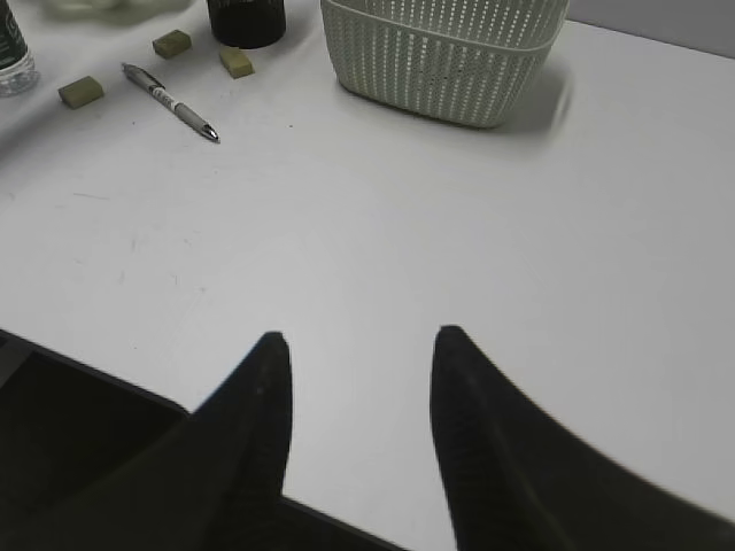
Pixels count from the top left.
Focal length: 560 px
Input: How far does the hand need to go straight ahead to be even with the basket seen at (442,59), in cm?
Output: About 38.4 cm, forward only.
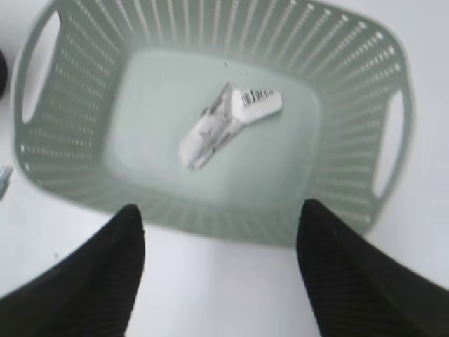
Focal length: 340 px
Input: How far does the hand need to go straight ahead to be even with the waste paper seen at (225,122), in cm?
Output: About 15.6 cm, forward only.
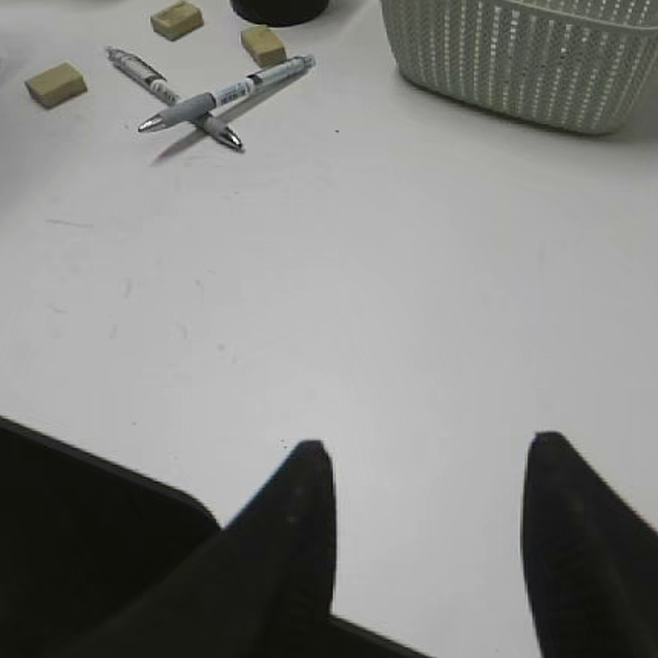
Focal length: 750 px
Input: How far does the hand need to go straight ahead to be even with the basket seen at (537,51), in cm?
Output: About 40.2 cm, forward only.
